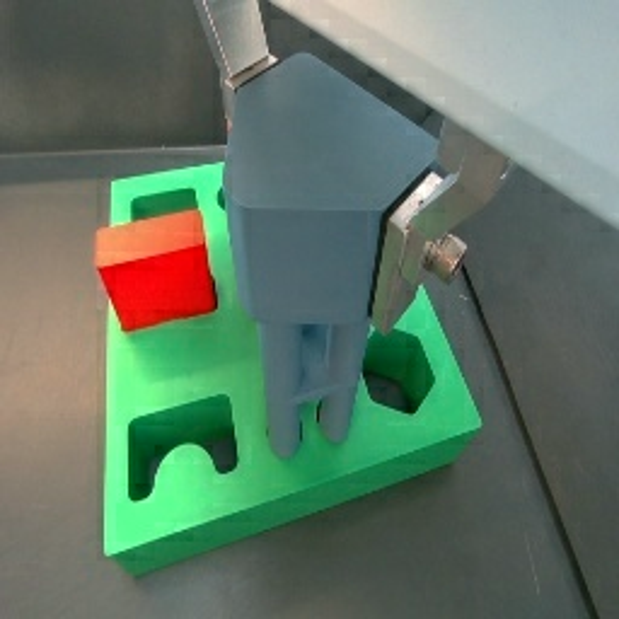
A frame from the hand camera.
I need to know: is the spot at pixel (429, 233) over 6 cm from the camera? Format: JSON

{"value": true}

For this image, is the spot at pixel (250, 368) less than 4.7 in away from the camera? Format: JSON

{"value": false}

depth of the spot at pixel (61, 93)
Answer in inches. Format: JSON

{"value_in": 15.0}

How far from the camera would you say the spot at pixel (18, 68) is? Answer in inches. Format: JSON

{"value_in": 14.3}

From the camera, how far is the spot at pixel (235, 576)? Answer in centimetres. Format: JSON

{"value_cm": 23.9}

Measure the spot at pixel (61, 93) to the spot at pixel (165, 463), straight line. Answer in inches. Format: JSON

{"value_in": 12.9}

